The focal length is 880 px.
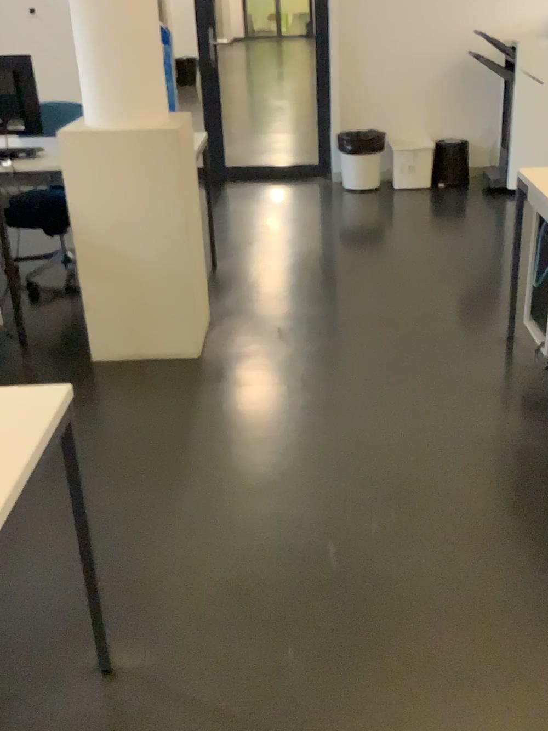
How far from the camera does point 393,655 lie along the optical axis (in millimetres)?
2058

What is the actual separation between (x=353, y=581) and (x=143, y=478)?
86 cm

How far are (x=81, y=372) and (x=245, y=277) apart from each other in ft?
4.44

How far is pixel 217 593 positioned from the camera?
2313 mm

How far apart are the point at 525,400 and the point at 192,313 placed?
1.42 metres

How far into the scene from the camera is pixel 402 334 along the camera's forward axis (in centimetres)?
393

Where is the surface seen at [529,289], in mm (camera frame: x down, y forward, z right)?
(-299, 3437, 1008)

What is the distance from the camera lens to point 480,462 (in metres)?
2.86

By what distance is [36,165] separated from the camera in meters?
4.31

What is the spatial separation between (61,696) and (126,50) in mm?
2404

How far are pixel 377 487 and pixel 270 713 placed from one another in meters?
0.97

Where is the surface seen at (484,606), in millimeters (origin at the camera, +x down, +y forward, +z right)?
(607, 2198, 531)

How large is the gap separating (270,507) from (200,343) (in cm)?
136

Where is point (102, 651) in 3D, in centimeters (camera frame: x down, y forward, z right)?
(68, 212, -41)

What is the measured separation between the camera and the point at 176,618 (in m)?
2.23

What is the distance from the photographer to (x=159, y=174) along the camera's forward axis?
352 cm

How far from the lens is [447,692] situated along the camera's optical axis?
6.35 feet

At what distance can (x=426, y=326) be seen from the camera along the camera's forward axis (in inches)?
158
